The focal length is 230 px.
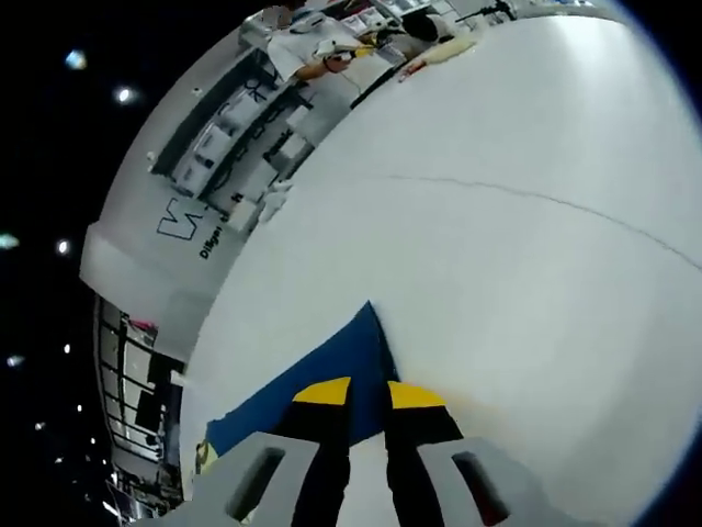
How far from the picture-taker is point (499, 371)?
104mm

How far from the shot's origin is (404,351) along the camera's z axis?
6.10 inches

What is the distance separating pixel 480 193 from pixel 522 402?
0.158 meters

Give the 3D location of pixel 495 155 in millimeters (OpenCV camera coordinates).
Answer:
(124, -113, 174)

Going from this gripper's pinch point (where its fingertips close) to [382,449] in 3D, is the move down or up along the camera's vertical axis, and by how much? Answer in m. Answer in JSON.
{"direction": "down", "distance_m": 0.061}

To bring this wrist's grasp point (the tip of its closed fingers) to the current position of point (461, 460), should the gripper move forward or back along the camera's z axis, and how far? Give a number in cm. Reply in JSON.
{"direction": "back", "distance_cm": 8.2}

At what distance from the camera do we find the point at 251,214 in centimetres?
180.8

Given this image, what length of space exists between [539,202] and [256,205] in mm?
2062

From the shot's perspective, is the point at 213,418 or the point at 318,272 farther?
the point at 213,418

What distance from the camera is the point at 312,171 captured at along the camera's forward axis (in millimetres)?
666

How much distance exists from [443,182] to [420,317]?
0.137m

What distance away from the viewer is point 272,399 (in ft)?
0.762

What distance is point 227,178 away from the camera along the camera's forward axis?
1.991 m

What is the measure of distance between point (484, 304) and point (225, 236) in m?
2.650

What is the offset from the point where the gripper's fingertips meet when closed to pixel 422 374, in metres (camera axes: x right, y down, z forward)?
(0.026, 0.008, 0.008)

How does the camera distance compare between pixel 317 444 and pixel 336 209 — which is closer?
pixel 317 444

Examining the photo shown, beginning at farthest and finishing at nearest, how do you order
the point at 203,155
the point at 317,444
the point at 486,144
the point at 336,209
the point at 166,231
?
the point at 166,231 > the point at 203,155 > the point at 336,209 > the point at 486,144 > the point at 317,444

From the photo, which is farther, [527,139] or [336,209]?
[336,209]

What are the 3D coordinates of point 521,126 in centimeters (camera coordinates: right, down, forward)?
(16.1, -15.2, 16.1)

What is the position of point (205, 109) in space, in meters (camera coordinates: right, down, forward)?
(-1.492, -1.562, 1.375)

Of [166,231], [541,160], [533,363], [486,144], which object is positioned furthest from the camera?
[166,231]

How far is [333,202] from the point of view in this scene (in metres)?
0.386

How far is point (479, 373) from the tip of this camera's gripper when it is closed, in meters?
0.056

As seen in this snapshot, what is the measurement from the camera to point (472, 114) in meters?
0.229

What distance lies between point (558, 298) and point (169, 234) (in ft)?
9.492

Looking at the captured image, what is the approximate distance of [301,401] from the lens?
0.273 feet

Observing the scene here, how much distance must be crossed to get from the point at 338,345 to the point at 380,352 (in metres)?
0.050
